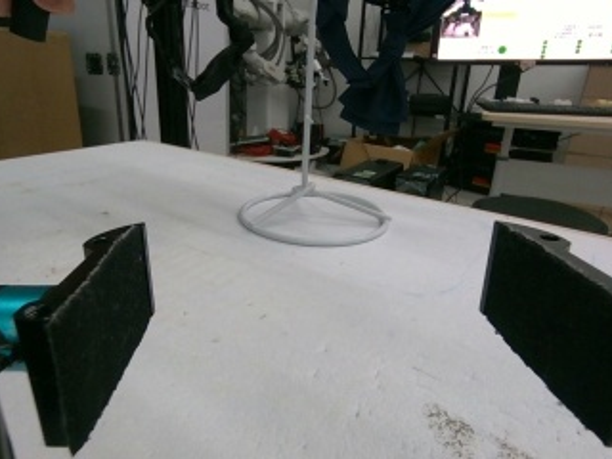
Input: For this image, determine the depth of the bright screen at (538,29). Measure in meters. Number only.
Output: 1.49
Input: For this image, determine the depth of the point at (565,121). Measure in meters. Number only.
Output: 1.25
Input: For this image, determine the depth of the point at (220,396). Measure in meters. Number only.
Output: 0.18
Input: For this image, determine the depth of the point at (152,371). Measure in meters. Number only.
Output: 0.19
Input: For this image, determine the depth of the point at (262,157). Measure in meters. Number only.
Output: 3.01
